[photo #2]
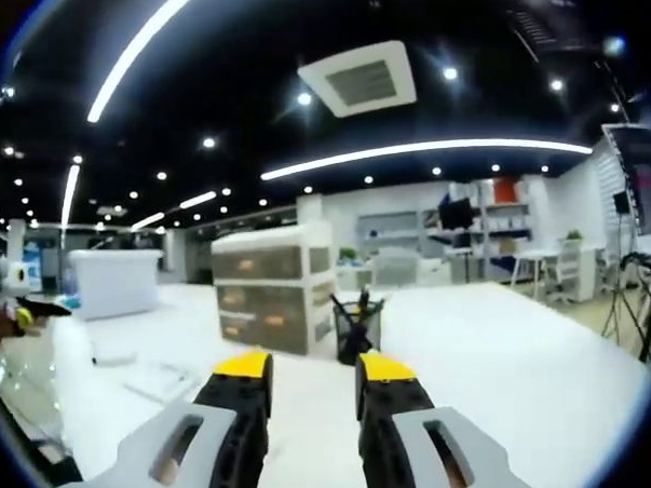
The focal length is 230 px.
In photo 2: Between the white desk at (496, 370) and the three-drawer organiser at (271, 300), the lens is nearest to the white desk.
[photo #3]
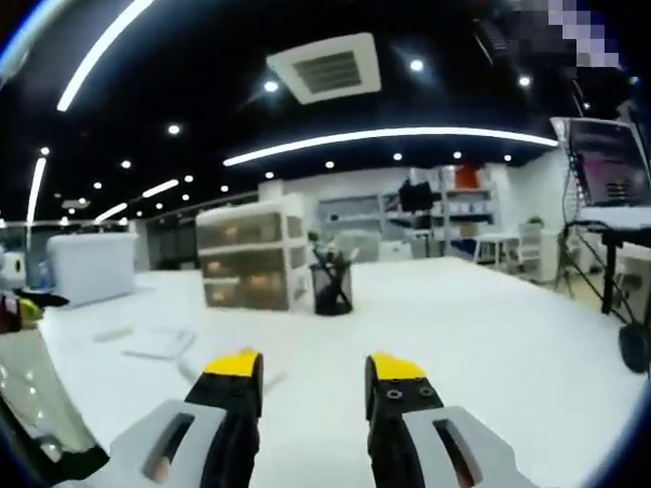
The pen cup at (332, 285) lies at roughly 0.43 m from the camera.
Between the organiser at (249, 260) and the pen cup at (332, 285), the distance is 0.18 m.
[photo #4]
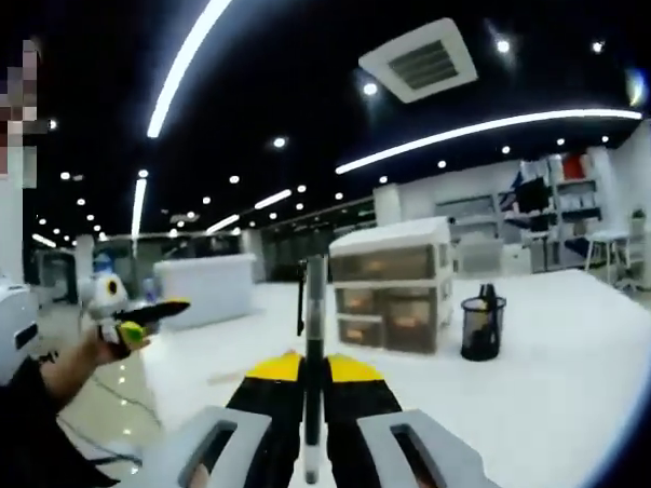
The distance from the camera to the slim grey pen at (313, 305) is 0.11 m.
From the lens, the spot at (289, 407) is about 0.06 m away.
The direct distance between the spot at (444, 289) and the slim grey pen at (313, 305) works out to 0.36 m.
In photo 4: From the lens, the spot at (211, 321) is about 0.74 m away.
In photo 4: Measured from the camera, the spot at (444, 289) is 0.38 m away.
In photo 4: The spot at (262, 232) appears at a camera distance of 6.48 m.
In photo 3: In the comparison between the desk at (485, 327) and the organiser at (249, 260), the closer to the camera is the desk.
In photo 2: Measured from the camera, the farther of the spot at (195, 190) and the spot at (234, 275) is the spot at (195, 190).
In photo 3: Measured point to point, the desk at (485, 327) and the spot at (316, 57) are 2.19 m apart.
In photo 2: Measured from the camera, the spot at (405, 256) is 1.98 m away.
